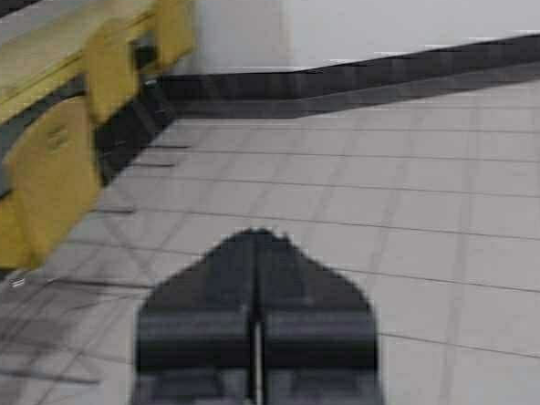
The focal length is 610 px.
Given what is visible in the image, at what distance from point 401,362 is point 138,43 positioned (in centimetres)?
225.8

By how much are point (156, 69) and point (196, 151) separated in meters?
0.44

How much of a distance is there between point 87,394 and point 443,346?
3.425ft

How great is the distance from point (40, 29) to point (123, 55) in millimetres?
505

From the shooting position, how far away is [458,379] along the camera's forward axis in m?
1.59

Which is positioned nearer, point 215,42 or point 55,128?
point 55,128

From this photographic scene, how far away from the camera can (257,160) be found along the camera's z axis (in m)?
2.82

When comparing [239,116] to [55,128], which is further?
[239,116]

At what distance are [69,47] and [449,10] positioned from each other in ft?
6.16

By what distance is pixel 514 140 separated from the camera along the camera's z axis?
2.61 meters

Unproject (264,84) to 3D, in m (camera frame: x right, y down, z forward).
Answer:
(-0.028, -0.640, 3.295)

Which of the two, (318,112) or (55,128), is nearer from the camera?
(55,128)

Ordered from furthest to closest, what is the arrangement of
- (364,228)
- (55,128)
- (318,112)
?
1. (318,112)
2. (364,228)
3. (55,128)

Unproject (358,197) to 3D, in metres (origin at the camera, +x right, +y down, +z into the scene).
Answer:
(0.354, -0.020, 2.422)

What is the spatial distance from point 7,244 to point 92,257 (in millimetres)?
613

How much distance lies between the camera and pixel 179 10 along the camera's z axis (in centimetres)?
288.7

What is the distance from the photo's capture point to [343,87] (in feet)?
10.72

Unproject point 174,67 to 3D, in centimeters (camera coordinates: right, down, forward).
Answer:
(-53.0, -75.3, 338.0)

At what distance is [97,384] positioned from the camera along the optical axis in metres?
1.80

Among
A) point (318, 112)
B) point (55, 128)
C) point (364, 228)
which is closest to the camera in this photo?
point (55, 128)

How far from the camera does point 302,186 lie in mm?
2568

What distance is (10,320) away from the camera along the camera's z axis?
209.5cm

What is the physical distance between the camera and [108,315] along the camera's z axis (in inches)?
80.54
